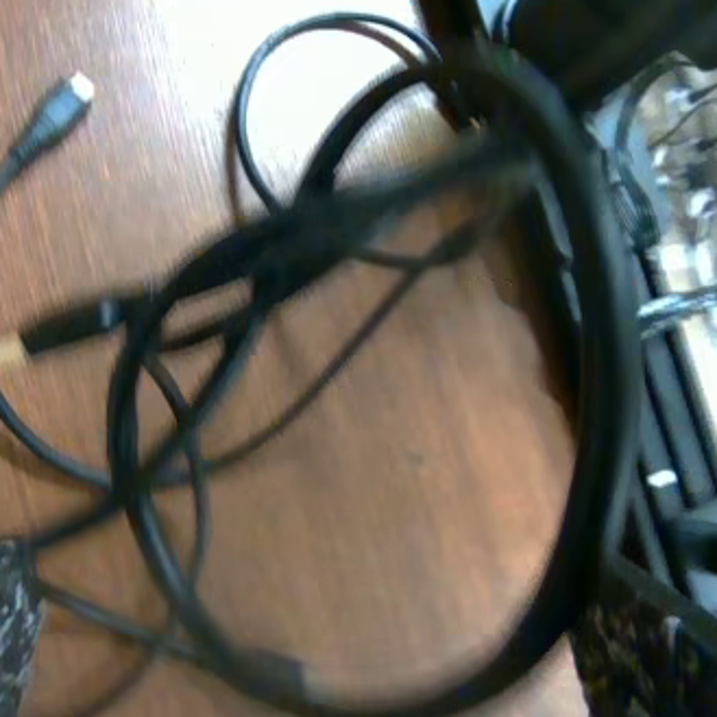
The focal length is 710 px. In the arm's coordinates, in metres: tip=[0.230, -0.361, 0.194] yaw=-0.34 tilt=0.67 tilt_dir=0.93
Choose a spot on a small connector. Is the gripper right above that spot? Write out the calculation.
Small connector: pixel (59, 112)
Spot straight below the gripper: (201, 496)
Gap right in the picture ≈ -0.067 m
Gap up in the picture ≈ 0.160 m
Picture right, in the arm's axes = (cos(yaw), sin(yaw)) = (cos(-0.34), sin(-0.34)) = (0.943, -0.333)
Picture up, in the arm's axes = (-sin(yaw), cos(yaw)) = (0.333, 0.943)
Move = gap right · picture right + gap up · picture up = -0.067 · (0.943, -0.333) + 0.160 · (0.333, 0.943) = (-0.010, 0.173) m
Target = tip + move = (0.230, -0.361) + (-0.010, 0.173) = (0.220, -0.188) m
Distance to move = √((-0.010)² + 0.173²) = 0.173 m
Lined up (within 0.02 m)? 0.173 ≥ 0.02, so no
